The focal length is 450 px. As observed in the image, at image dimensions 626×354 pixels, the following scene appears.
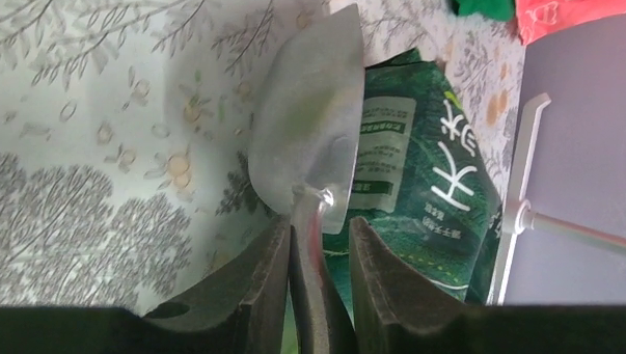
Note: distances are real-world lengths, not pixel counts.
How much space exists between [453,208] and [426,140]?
0.130 ft

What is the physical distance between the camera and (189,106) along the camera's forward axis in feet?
0.663

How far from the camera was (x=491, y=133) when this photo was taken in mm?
539

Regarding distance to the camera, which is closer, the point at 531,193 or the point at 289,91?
the point at 289,91

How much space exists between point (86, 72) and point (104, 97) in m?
0.011

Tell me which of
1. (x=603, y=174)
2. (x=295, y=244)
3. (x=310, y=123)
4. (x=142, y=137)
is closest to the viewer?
(x=295, y=244)

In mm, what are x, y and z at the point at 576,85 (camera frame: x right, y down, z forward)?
(380, -132, 623)

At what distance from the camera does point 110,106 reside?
17.5 centimetres

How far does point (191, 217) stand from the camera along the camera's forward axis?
0.703 feet

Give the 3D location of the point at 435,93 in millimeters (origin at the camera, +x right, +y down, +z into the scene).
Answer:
(68, -46, 245)

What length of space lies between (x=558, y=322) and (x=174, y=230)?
194mm

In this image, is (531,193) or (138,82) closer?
(138,82)

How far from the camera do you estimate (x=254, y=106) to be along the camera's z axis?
0.232m

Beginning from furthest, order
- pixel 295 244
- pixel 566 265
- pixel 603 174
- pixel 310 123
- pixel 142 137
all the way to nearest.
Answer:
pixel 566 265, pixel 603 174, pixel 142 137, pixel 310 123, pixel 295 244

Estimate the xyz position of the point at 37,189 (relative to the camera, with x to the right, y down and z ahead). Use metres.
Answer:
(-0.097, 0.004, 0.160)

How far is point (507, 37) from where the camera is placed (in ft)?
1.722

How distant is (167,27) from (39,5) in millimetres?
48

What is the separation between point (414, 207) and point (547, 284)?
1.906 feet

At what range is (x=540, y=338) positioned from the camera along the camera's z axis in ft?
0.104

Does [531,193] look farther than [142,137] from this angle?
Yes

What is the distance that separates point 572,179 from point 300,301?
65.4 centimetres

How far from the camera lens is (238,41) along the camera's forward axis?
0.217m

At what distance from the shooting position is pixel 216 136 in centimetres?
21.7
